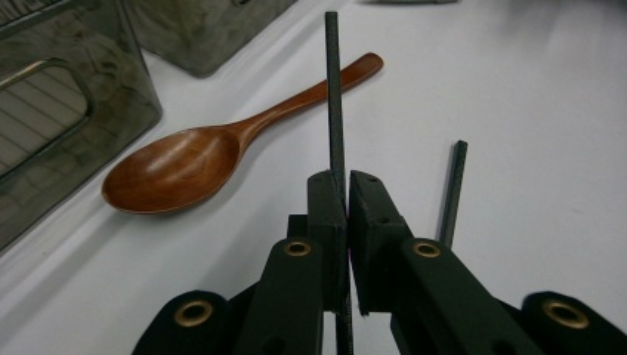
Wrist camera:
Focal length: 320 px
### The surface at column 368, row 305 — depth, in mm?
Roughly 79 mm

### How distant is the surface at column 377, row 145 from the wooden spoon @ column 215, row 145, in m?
Roughly 0.093 m

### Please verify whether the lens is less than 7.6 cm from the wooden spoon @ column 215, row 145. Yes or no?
No

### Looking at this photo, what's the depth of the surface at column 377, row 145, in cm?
Roughly 19.2 cm

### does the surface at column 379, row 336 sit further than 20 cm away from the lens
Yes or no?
No

